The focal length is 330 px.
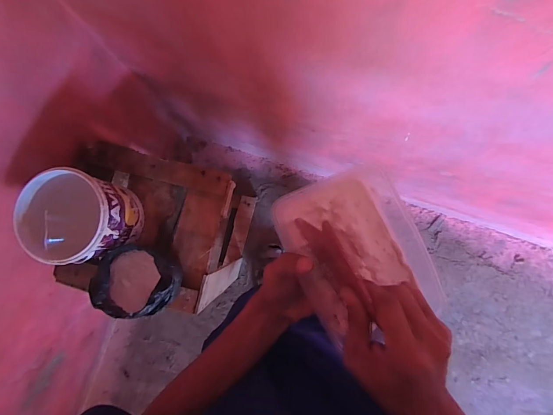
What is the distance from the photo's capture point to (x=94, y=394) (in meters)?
1.32

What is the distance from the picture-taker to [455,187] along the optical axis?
995 mm

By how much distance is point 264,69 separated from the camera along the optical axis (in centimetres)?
64.4

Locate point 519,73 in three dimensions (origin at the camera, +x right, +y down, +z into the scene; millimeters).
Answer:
(309, -171, 443)

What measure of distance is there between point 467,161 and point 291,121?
1.417ft

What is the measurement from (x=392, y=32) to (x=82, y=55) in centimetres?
69.4

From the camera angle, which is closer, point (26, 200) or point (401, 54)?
point (401, 54)

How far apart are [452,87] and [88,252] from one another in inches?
27.14

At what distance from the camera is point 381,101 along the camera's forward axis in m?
0.64

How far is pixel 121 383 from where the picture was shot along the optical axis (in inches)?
53.41

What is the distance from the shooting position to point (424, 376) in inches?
10.02

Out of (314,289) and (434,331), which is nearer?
(434,331)

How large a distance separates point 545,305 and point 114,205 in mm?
1547

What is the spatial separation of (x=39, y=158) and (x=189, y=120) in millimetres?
635

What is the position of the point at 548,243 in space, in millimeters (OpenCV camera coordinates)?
(1036, 139, 1331)

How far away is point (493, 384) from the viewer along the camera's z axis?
4.293 feet

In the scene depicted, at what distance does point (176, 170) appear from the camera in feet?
2.61

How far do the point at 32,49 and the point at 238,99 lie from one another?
0.48m

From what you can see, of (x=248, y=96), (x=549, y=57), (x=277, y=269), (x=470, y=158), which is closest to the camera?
(x=277, y=269)

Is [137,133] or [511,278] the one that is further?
[511,278]

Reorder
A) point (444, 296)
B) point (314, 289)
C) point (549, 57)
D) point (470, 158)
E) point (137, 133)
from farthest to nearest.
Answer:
point (444, 296) → point (137, 133) → point (470, 158) → point (549, 57) → point (314, 289)

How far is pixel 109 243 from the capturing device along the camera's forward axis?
0.67 m

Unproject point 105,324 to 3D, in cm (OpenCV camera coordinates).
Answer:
(-68.6, 46.7, 129.5)
